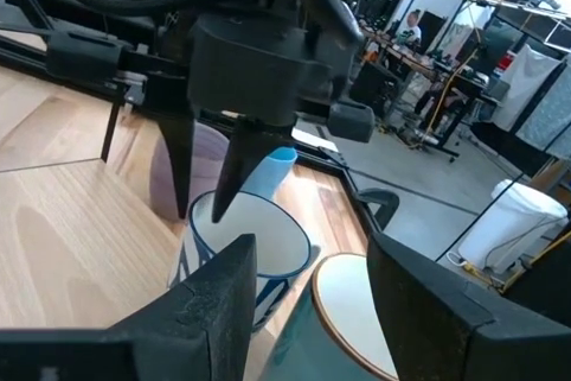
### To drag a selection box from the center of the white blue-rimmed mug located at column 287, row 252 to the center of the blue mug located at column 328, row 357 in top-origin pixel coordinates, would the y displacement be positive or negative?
positive

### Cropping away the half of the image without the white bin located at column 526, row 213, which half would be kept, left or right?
right

